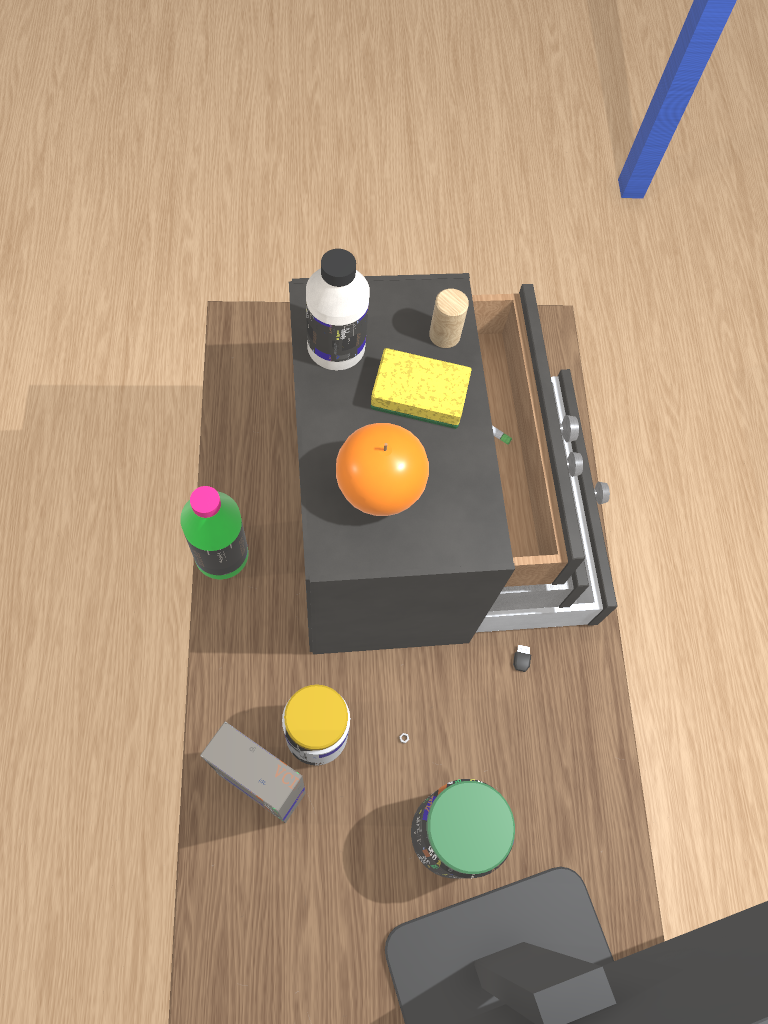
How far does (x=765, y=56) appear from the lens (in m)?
2.408

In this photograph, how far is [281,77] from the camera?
2.255 meters

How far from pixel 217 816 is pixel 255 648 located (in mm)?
184

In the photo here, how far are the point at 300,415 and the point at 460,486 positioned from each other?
164 mm

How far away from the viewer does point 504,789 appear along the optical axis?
3.106ft

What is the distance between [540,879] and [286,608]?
1.320ft

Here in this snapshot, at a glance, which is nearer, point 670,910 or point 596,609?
point 596,609

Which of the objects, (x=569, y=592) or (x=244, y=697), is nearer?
(x=569, y=592)

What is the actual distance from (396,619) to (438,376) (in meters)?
0.251

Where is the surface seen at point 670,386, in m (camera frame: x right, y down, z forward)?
(0.649, -0.284, 1.961)

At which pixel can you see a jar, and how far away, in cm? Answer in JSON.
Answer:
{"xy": [463, 830], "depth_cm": 79.9}

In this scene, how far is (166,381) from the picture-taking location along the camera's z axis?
1.880 metres

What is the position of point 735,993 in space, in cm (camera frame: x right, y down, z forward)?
(22.4, 30.7, 55.2)

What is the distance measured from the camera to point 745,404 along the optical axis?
195.6cm

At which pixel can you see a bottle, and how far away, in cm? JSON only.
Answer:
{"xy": [214, 533], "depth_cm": 90.7}

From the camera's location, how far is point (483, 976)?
0.831 m

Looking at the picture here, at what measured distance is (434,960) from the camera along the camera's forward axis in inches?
34.17

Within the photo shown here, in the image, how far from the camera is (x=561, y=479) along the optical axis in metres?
0.814

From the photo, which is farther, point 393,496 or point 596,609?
point 596,609
